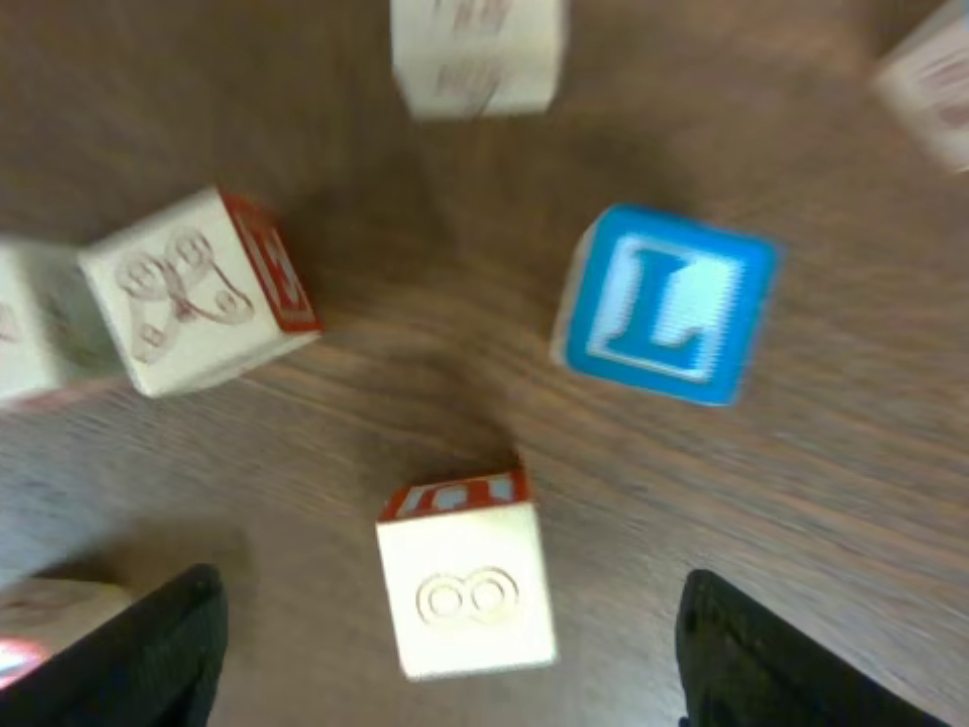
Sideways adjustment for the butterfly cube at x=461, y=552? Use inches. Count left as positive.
-0.1
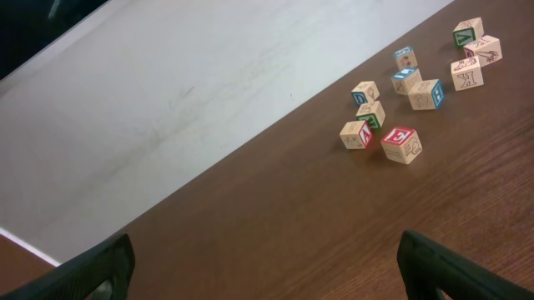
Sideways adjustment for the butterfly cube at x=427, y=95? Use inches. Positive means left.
-8.4
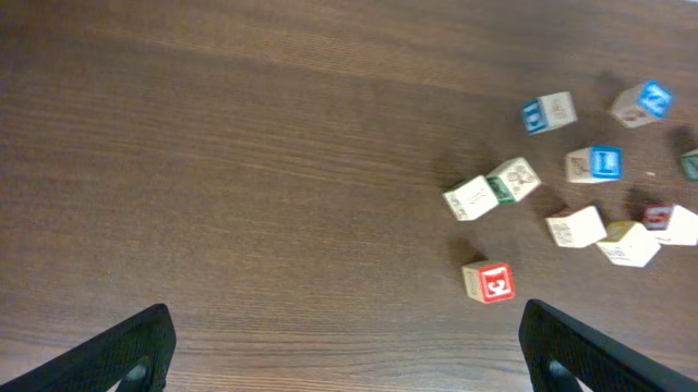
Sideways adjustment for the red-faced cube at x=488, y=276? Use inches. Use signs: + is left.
-4.7
